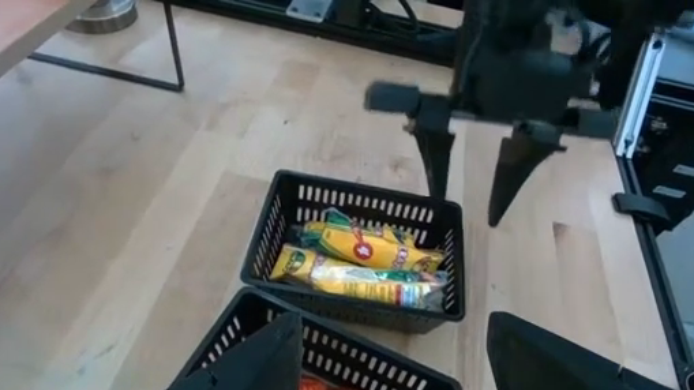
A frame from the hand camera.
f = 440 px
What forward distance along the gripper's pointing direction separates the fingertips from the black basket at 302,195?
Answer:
26.8 cm
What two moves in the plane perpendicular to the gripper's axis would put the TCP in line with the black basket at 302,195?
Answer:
left by 5.4 cm / down by 2.9 cm
